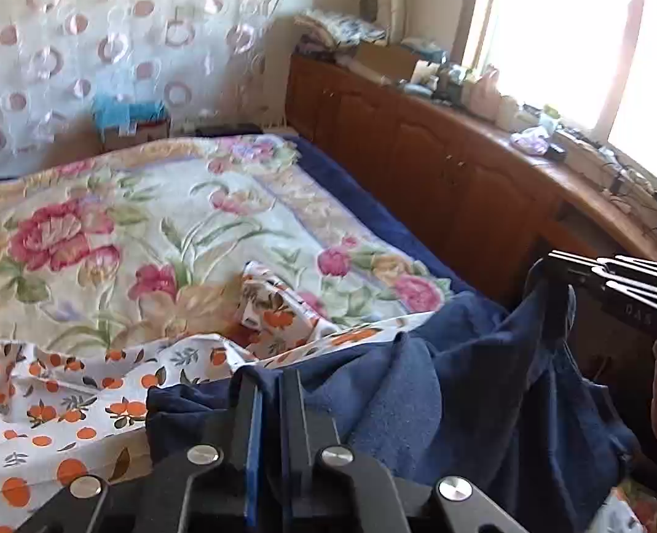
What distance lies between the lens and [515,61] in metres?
1.418

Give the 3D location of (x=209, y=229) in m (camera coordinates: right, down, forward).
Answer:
(-0.259, -0.082, 0.798)

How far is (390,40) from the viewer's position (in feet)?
5.369

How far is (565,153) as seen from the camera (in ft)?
4.098

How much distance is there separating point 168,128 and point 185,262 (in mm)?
1015

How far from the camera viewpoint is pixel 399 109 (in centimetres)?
143.7

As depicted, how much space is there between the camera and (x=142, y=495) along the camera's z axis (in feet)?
0.184

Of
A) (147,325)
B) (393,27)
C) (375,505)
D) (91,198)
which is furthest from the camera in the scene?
(393,27)

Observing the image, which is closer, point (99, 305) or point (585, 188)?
point (99, 305)

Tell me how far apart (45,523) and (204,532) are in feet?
0.106

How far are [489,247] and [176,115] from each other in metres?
1.474

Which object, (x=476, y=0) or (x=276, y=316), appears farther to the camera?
(x=476, y=0)

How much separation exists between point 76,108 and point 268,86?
977mm

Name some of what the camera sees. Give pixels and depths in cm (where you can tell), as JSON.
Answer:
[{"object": "navy blue garment", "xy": [437, 400]}, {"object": "floral blanket", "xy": [160, 222], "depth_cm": 78.2}]

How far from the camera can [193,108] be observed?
1626 mm

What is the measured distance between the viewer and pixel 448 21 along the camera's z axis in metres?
1.492

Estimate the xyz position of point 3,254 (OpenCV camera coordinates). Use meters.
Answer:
(-0.689, -0.039, 0.592)

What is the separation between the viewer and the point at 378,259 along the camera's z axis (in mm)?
850
